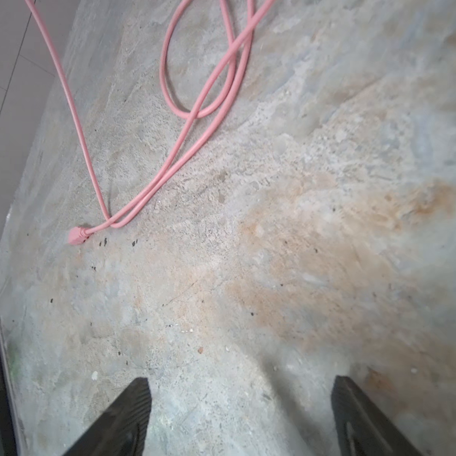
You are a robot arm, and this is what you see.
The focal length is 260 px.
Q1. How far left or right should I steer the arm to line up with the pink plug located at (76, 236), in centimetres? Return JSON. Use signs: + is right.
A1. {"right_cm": -15.4}

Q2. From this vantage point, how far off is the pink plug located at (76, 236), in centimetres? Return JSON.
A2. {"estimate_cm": 24.7}

